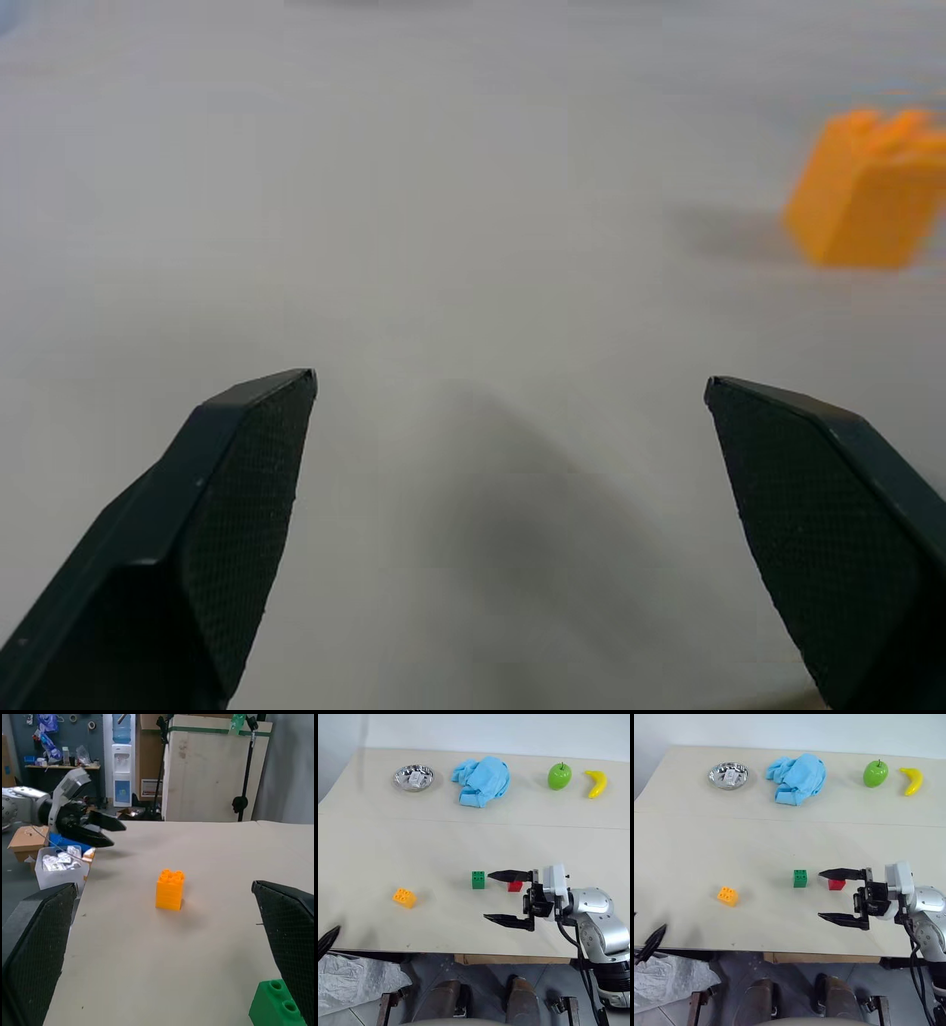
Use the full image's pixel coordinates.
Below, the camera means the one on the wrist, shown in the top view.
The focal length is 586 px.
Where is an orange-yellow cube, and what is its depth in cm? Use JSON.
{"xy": [866, 184], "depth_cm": 17.5}
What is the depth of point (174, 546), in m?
0.056
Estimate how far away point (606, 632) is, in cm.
10.0
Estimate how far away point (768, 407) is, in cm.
8.4
